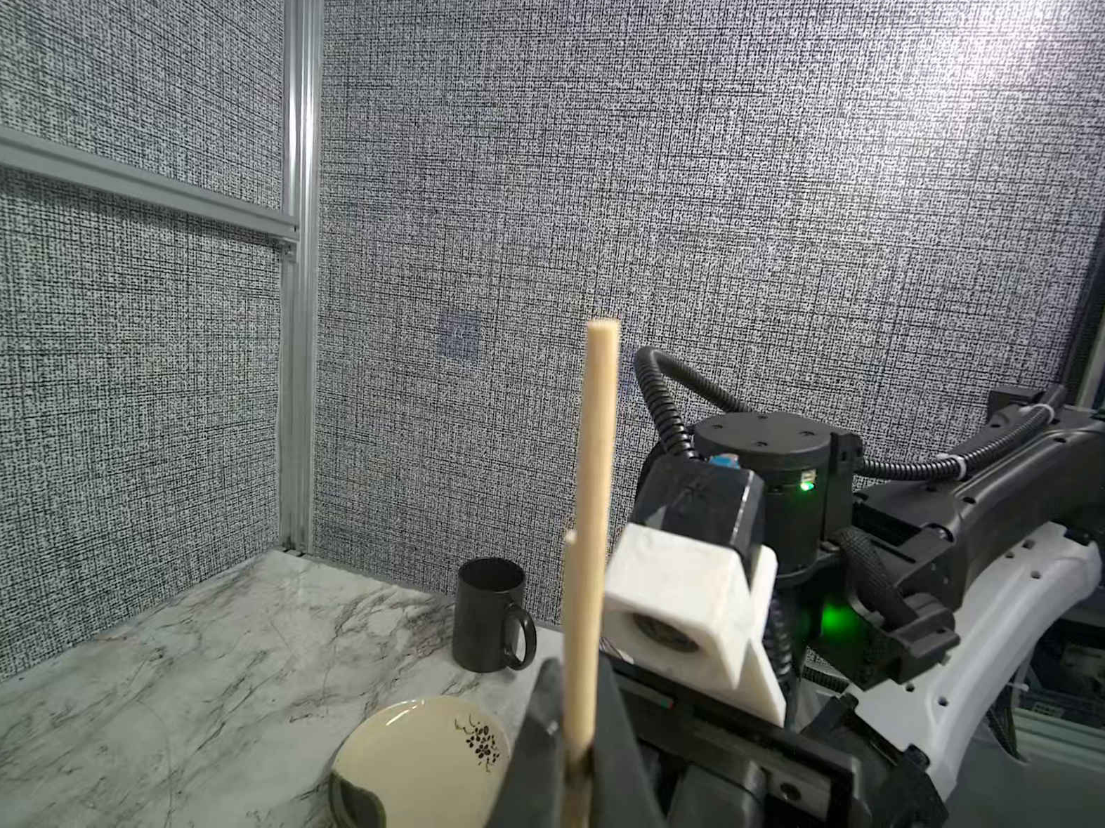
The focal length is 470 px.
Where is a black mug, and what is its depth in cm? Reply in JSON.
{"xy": [489, 595], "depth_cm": 51.0}
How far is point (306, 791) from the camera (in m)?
0.368
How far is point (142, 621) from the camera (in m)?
0.514
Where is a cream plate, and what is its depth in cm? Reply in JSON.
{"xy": [419, 765], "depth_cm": 39.6}
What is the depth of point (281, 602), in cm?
57.0
